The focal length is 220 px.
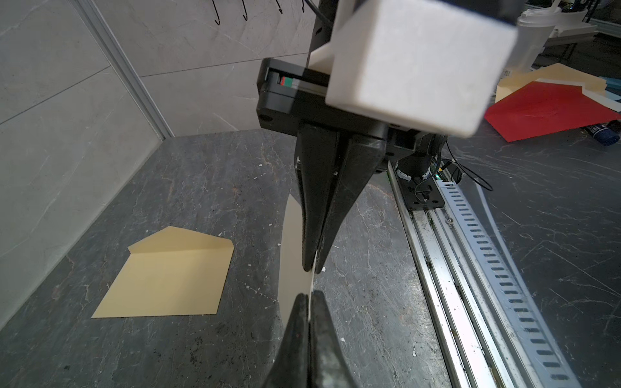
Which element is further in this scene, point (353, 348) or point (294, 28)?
point (294, 28)

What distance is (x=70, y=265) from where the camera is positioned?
0.44 m

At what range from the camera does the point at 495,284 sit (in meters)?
0.32

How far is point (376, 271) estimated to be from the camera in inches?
13.94

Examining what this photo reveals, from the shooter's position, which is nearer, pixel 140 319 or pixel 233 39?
pixel 140 319

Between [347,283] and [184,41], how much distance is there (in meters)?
0.73

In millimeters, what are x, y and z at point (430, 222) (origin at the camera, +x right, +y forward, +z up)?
(228, 409, -69)

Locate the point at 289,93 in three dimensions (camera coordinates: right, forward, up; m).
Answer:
(-0.010, 0.108, 0.042)

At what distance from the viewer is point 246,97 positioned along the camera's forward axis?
0.72m

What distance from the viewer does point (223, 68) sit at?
26.05 inches

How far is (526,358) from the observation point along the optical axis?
0.26m

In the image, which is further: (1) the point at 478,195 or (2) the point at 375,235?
(1) the point at 478,195

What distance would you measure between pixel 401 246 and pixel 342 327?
0.16 metres

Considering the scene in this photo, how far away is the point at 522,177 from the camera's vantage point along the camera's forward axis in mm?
439

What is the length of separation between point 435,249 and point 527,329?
13.1 centimetres

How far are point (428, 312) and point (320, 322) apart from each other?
0.31 metres

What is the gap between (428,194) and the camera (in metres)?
0.43

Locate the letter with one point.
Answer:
(291,255)
